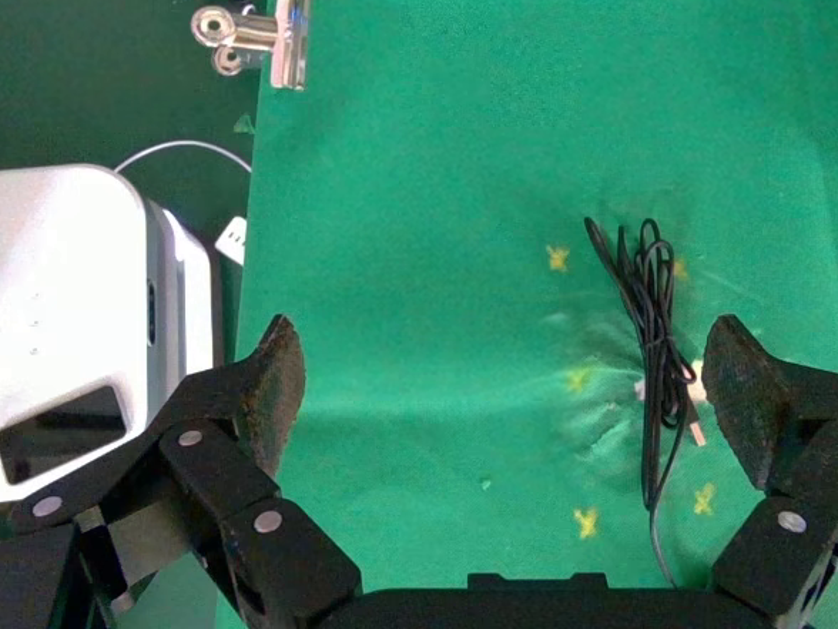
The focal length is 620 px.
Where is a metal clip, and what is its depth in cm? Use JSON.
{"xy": [244, 37], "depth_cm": 34.6}
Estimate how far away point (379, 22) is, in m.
0.38
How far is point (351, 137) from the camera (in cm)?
36.5
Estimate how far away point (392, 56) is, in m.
0.38
